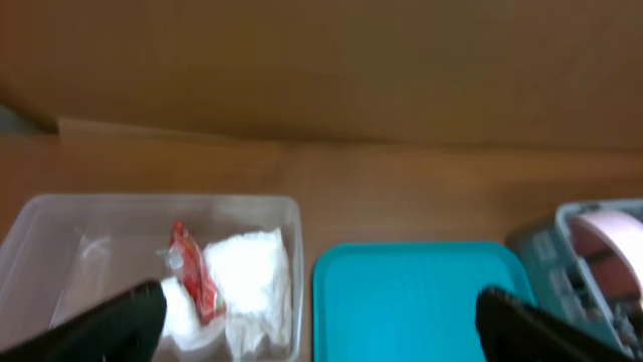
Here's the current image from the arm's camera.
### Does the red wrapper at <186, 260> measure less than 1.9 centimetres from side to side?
Nope.

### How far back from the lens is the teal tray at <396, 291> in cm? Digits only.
45

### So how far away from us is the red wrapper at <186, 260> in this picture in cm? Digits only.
42

